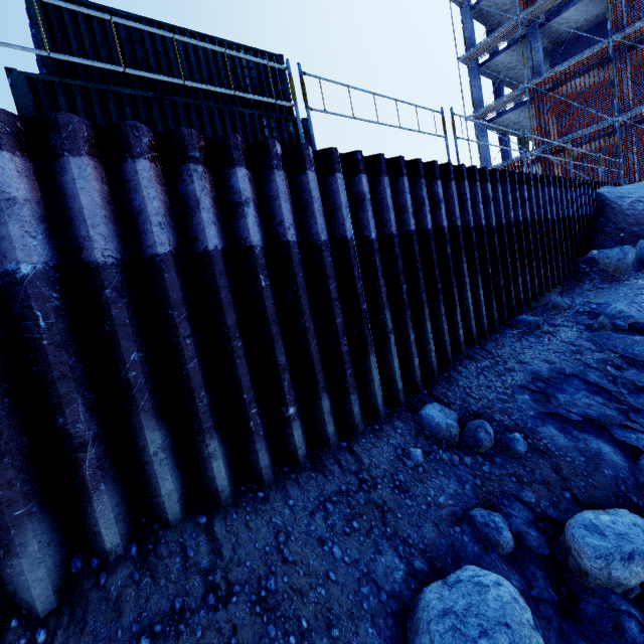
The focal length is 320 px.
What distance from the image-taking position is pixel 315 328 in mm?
4281

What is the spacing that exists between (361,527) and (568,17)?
102 feet

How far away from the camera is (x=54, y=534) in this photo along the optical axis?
8.72 feet

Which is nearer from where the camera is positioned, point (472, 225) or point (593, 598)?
point (593, 598)

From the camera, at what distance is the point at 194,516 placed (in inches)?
128

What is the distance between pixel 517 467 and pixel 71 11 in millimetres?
12121

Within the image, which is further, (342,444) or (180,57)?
(180,57)

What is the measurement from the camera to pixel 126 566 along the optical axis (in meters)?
2.82

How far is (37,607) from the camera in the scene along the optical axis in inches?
99.0

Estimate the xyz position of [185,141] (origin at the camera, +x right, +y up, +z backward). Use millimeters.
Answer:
(-1384, 1833, -3268)

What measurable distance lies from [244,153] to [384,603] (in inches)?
194

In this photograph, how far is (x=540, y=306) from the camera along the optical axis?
8312 mm

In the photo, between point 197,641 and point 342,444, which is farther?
point 342,444

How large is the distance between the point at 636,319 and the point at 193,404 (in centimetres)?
914

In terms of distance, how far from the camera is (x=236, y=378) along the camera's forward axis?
11.7ft

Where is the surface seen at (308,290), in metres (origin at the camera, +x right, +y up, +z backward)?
(-0.18, 0.42, -4.26)

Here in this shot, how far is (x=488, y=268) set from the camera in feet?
23.2

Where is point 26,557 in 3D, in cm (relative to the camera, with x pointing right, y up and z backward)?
(-228, -182, -248)

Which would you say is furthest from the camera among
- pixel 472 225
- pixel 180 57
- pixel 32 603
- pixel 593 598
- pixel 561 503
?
pixel 180 57

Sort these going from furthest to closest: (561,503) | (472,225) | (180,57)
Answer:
(180,57), (472,225), (561,503)

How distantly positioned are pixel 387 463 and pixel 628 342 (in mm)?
5917

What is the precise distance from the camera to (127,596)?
2703mm

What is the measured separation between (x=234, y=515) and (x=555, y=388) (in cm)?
555
